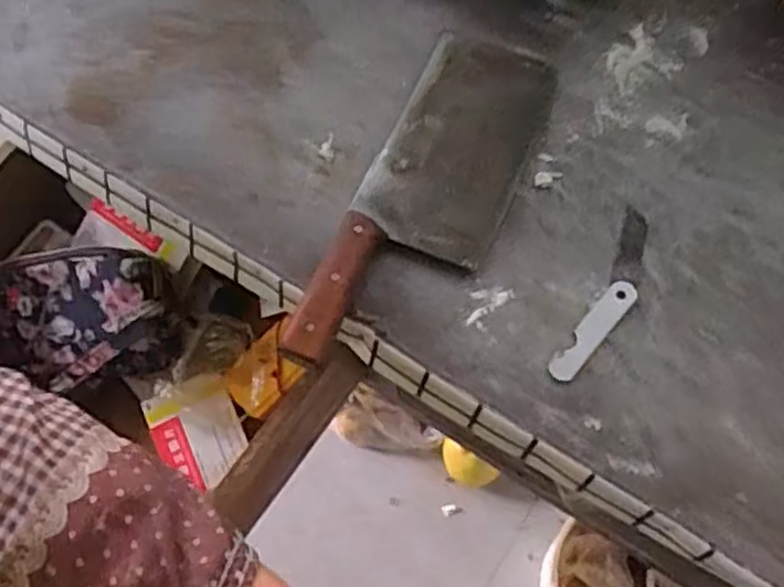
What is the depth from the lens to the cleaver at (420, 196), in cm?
55.3
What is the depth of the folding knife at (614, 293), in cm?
53.3
